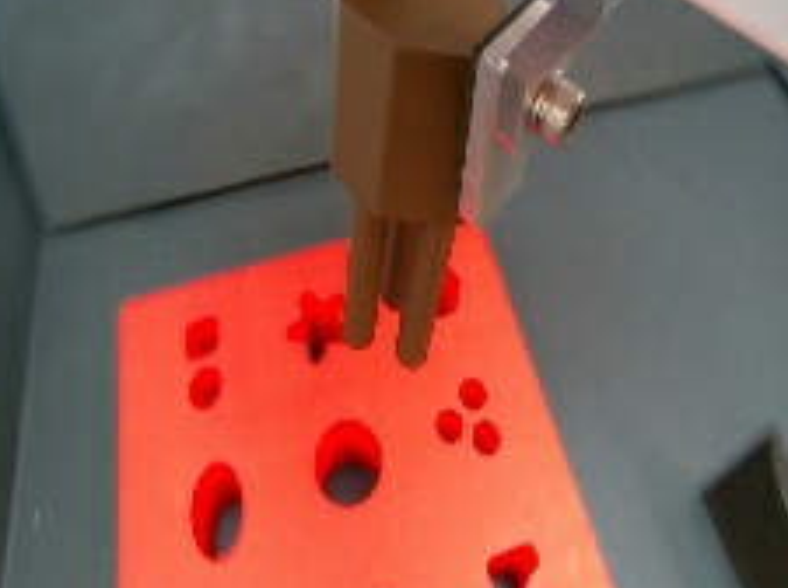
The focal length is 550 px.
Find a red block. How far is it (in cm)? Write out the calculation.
Pixel: (467, 554)
Opposite edges: (120, 458), (562, 458)
Apparent span = 562 − 120 = 442 px
Actual span ≈ 23.2 cm
Distance from the camera = focal length × actual span ÷ apparent span = 550 × 23.2 ÷ 442 = 28.9 cm
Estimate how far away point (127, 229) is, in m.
0.41
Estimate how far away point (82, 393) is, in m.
0.35
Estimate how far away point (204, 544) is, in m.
0.29
